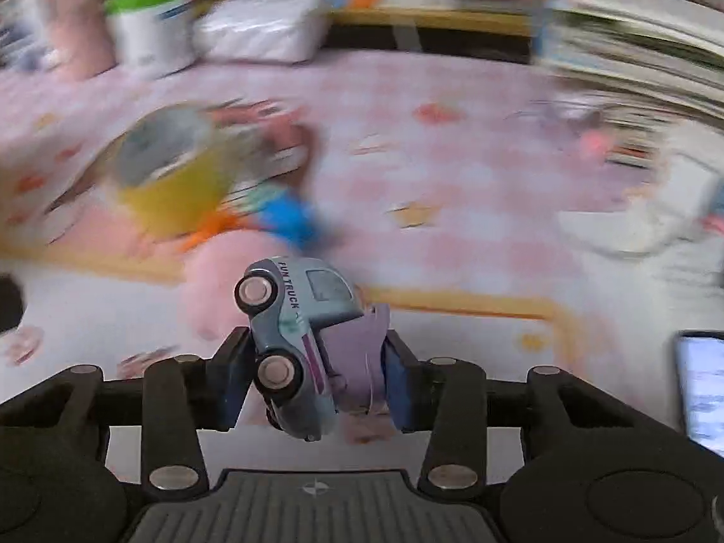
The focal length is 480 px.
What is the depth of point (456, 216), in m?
0.30
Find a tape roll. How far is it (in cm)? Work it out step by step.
Location: (182, 170)
Edges: (131, 211), (215, 127)
Apparent size = √((215 - 131)² + (211 - 127)²) = 119 px
Physical size ≈ 7.5 cm
Depth = focal length · physical size / apparent size = 480 · 7.5 / 119 = 30.3 cm
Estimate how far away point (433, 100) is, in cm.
42.2
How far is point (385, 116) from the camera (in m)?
0.41
